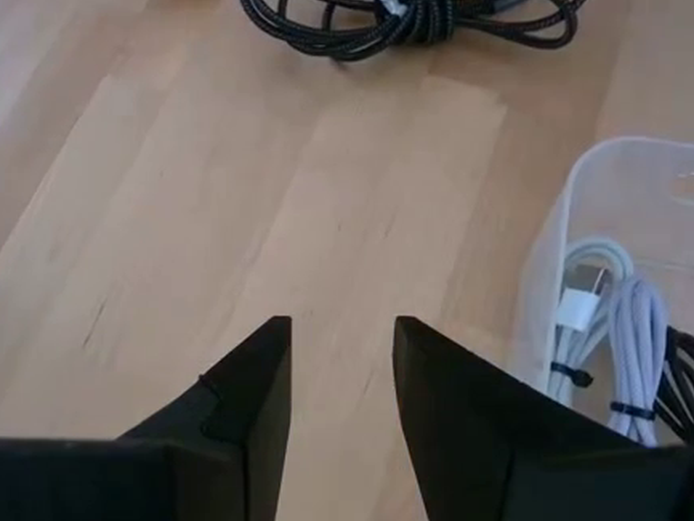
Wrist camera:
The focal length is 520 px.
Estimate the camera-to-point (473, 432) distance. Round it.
3 inches.
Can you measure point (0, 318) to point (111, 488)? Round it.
11 inches.
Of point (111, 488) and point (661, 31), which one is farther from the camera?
Point (661, 31).
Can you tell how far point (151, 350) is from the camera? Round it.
10 inches.
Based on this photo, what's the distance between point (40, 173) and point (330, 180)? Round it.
7 inches.
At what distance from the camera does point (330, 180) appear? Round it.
11 inches.
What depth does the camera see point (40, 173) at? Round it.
11 inches.
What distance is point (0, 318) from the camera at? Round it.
10 inches.
